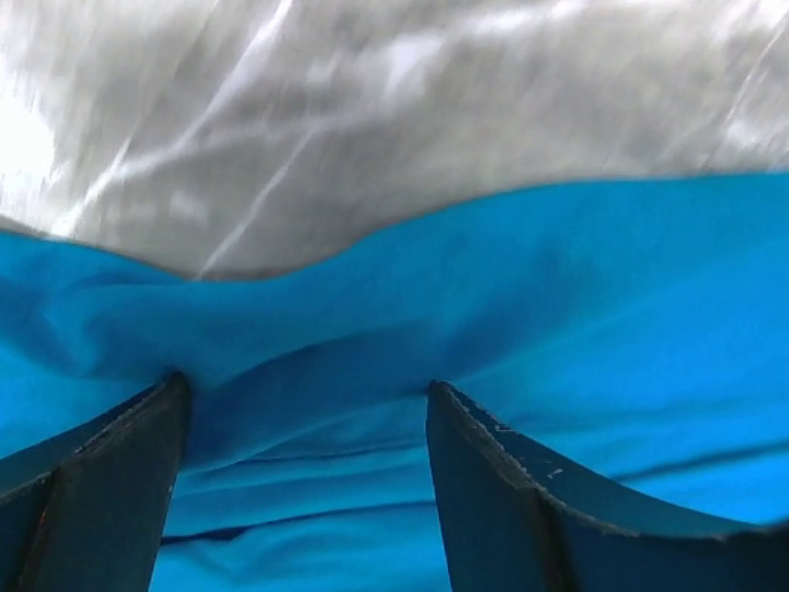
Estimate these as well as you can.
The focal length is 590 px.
In camera coordinates, the blue cloth near (x=619, y=317) has a depth of 16.1 cm.
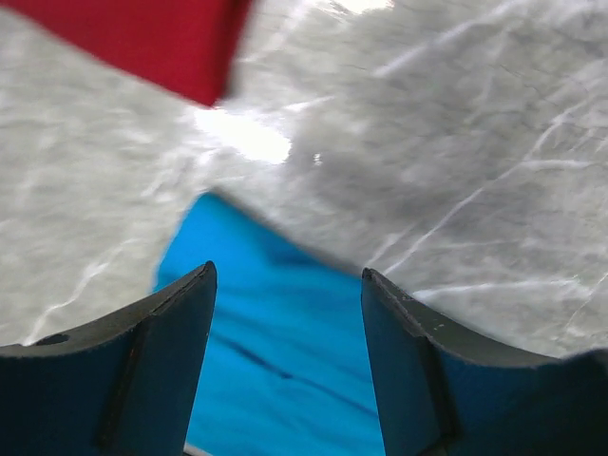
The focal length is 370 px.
In camera coordinates, the blue cloth near (x=286, y=389) has a depth of 27.4 cm.
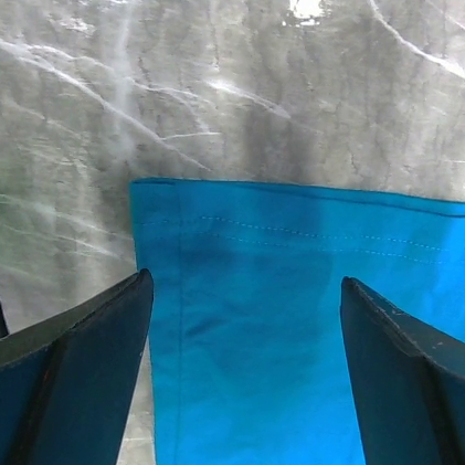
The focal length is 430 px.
In camera coordinates, the teal cloth near (x=247, y=260) has a depth of 16.6 cm.
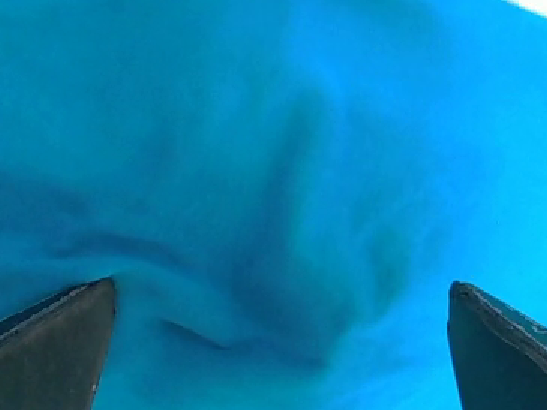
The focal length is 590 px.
In camera coordinates, the teal cloth near (x=171, y=77) has a depth of 13.3 cm.
